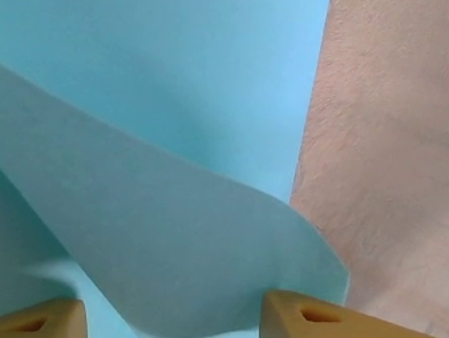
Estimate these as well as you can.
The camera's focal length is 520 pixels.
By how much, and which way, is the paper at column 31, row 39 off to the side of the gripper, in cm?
Left: 1.8 cm
